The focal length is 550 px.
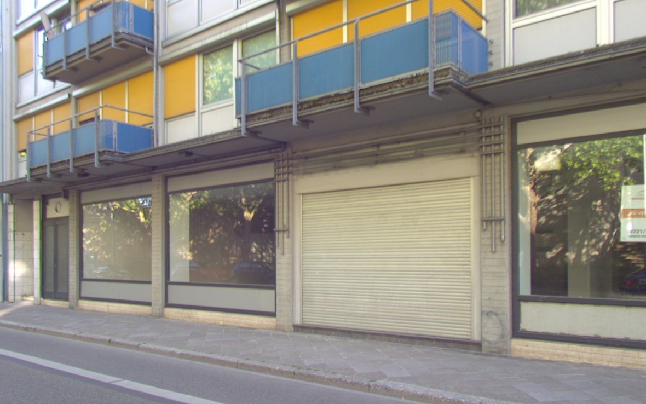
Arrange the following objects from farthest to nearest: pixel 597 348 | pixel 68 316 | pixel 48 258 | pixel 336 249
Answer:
1. pixel 48 258
2. pixel 68 316
3. pixel 336 249
4. pixel 597 348

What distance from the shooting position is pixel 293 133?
9.86m

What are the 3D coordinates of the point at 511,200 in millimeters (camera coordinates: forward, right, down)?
(8165, 2674, -8)

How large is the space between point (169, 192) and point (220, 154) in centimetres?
210

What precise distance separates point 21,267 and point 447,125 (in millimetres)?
15296

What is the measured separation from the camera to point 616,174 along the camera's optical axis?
13759 mm

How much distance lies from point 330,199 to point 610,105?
14.6 ft

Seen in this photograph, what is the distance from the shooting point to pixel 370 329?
30.8 ft

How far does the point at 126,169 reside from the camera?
1309 centimetres

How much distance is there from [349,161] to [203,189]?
12.8 ft

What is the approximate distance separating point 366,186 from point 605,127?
358cm

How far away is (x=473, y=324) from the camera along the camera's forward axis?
8347 millimetres

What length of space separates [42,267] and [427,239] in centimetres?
1278

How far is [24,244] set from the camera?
1769cm

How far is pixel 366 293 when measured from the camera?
9.46 metres

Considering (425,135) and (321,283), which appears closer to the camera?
(425,135)

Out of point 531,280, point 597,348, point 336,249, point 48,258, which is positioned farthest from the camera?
point 48,258

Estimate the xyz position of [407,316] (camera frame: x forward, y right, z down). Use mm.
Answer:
(8998, 1363, 1828)

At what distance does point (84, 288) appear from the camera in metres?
14.8

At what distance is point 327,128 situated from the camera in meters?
9.57

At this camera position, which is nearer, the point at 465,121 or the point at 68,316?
the point at 465,121

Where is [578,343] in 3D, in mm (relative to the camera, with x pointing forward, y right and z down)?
(7481, 3355, 1833)

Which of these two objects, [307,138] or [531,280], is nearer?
[531,280]
